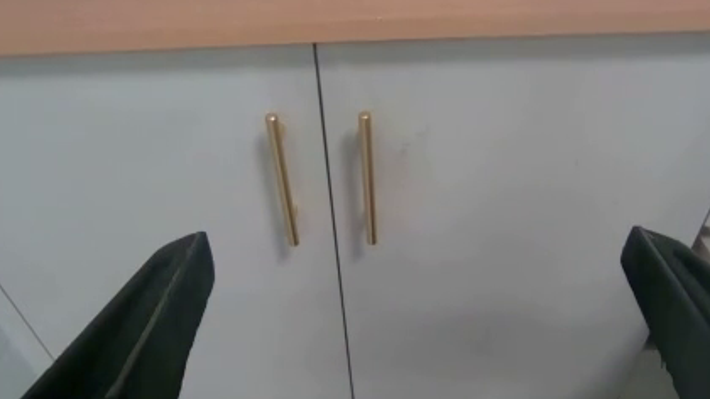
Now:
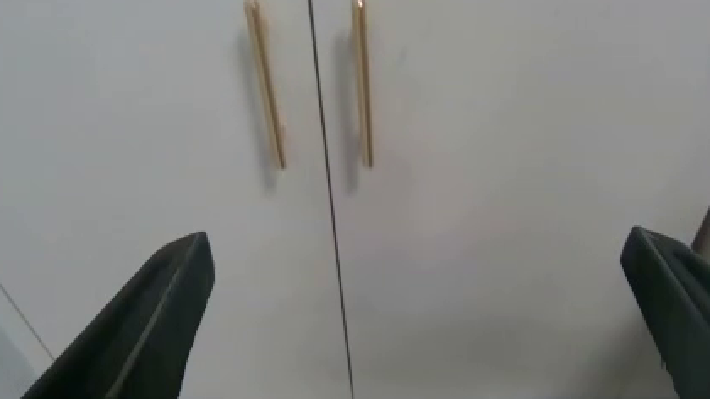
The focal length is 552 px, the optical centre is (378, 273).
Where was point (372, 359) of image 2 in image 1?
[375, 396]
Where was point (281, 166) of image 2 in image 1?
[294, 240]
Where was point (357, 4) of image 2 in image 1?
[363, 117]
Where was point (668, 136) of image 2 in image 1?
[641, 214]
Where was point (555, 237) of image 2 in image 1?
[541, 296]
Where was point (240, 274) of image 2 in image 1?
[255, 326]
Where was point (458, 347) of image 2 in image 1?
[454, 386]
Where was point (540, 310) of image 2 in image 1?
[528, 356]
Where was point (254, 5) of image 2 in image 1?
[273, 118]
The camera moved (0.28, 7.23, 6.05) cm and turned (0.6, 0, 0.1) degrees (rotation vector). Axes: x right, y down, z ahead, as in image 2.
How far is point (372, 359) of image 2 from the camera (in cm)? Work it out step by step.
Same point in image 1: (375, 396)
Lens distortion: small
Without the rotation = (375, 396) rotated by (-0.6, 0, -0.1) degrees = (375, 402)
Shift in y = 402 - 359 = 43 px
Pixels from centre = 402 - 273 = 129 px
Depth = (focal length * move down - pixels from centre * move ahead) / shift = (552 * 7.23 - 129 * 6.05) / 43 = (3990.96 - 780.45) / 43 = 3210.51 / 43 = 74.7 cm
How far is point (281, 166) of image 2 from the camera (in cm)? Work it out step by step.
Same point in image 1: (294, 240)
Lens distortion: small
Without the rotation = (294, 240) rotated by (-0.6, 0, -0.1) degrees = (294, 246)
Shift in y = 246 - 166 = 80 px
Pixels from centre = 246 - 273 = -27 px
Depth = (focal length * move down - pixels from centre * move ahead) / shift = (552 * 7.23 - (-27) * 6.05) / 80 = (3990.96 - (-163.35)) / 80 = 4154.31 / 80 = 51.9 cm
